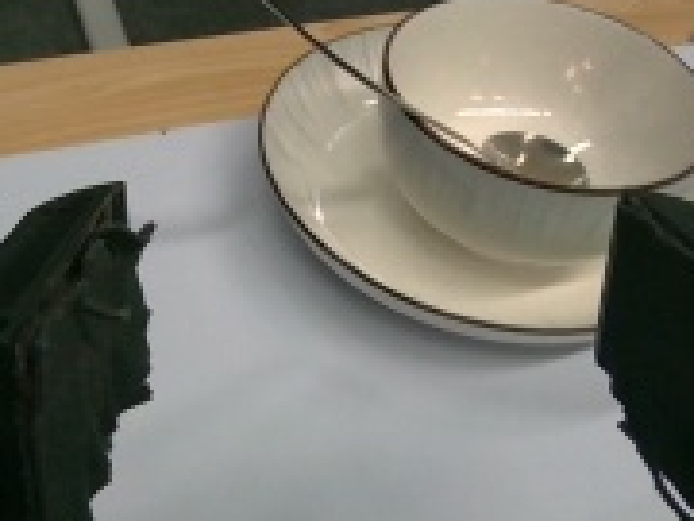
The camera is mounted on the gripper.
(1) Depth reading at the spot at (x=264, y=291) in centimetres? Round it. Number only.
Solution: 30
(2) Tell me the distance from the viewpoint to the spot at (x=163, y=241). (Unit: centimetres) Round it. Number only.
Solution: 31
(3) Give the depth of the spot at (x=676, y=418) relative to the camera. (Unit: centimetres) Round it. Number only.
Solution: 9
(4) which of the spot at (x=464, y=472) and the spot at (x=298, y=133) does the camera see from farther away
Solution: spot at (x=298, y=133)
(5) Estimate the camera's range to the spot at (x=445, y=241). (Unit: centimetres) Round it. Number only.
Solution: 32
